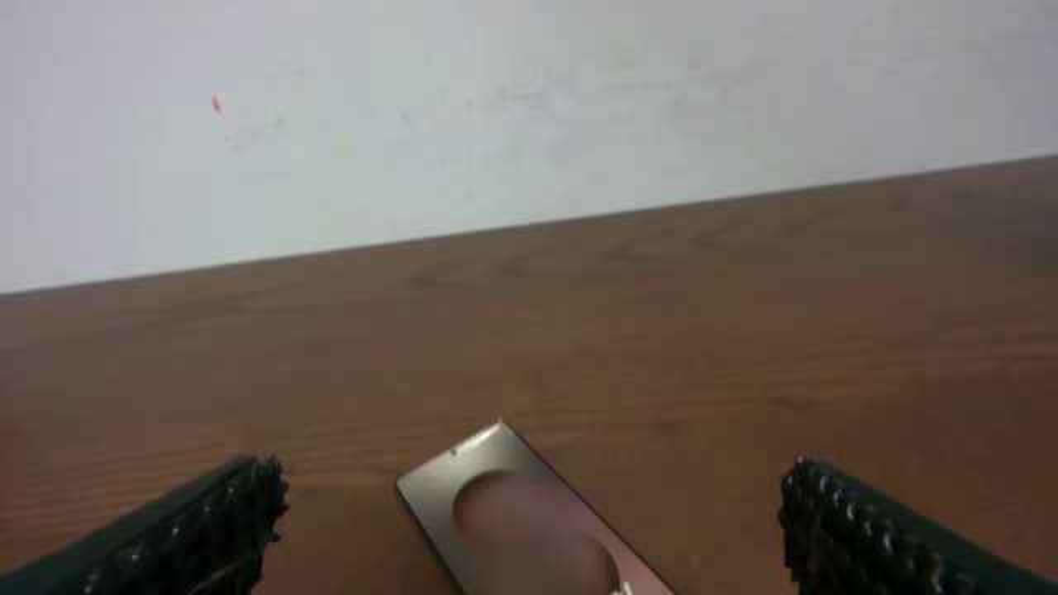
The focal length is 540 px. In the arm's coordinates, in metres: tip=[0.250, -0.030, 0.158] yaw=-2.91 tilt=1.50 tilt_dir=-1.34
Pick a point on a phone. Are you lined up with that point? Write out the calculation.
Phone: pixel (523, 542)
Where the gripper would land if lowered vertically: below the image
Error right in the image ≈ -0.016 m
Error up in the image ≈ 0.106 m
Image right, in the arm's axes = (cos(yaw), sin(yaw)) = (cos(-2.91), sin(-2.91)) = (-0.973, -0.230)
Image up, in the arm's axes = (-sin(yaw), cos(yaw)) = (0.230, -0.973)
Move = error right × image right + error up × image up = -0.016 × (-0.973, -0.230) + 0.106 × (0.230, -0.973) = (0.040, -0.099) m
Target = tip + move = (0.250, -0.030) + (0.040, -0.099) = (0.290, -0.129) m
Length of the move = √(0.040² + (-0.099)²) = 0.107 m
Lined up (within 0.02 m)? 0.107 ≥ 0.02, so no
